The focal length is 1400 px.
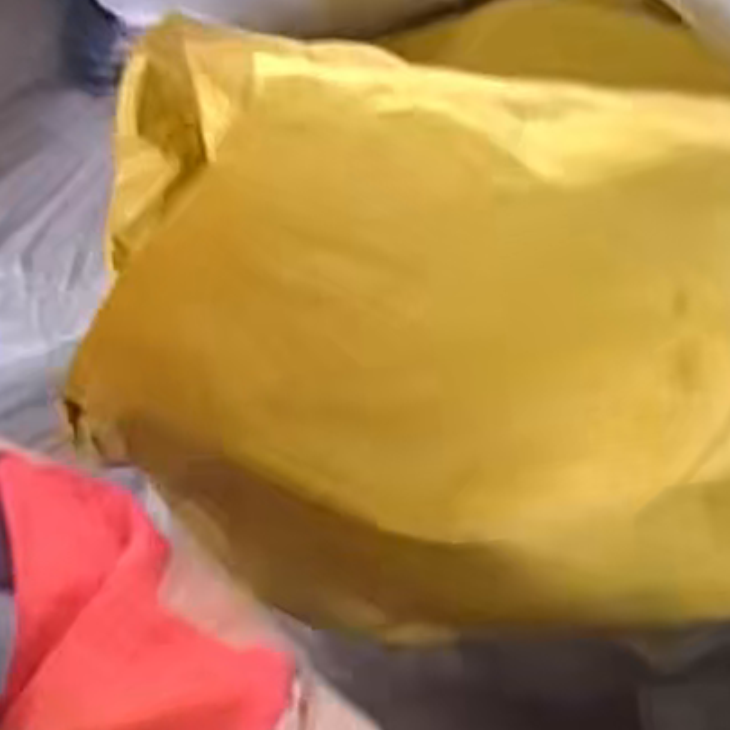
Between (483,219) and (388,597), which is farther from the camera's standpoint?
(388,597)

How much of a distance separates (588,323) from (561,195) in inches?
1.99

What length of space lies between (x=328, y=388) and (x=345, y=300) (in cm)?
3.4

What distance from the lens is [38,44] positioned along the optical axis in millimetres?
704

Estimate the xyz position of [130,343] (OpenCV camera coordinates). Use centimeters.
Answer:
(-6.8, -0.6, 41.8)

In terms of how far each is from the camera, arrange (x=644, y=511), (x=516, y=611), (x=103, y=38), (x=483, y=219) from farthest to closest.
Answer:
(x=103, y=38), (x=516, y=611), (x=644, y=511), (x=483, y=219)

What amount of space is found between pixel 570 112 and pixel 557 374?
8.0cm

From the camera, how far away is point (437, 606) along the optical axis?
0.499 m

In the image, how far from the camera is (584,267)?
40.5 cm

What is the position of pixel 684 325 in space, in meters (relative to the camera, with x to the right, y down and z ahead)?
(0.100, -0.012, 0.434)

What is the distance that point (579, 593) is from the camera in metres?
0.457

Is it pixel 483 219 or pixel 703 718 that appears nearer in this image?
pixel 483 219

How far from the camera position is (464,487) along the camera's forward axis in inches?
17.16

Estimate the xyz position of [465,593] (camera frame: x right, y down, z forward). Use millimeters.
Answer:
(35, 79, 478)

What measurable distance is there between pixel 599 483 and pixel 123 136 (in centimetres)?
26.7

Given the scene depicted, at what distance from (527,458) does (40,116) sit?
37.7cm

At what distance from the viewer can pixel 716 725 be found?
70.6cm

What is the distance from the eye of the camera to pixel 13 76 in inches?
28.05

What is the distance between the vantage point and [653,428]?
427 mm

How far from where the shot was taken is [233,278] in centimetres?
39.3

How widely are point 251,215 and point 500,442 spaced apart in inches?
4.35

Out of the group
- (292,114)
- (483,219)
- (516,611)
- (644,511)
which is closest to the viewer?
(292,114)

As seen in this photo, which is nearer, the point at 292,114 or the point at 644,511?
the point at 292,114
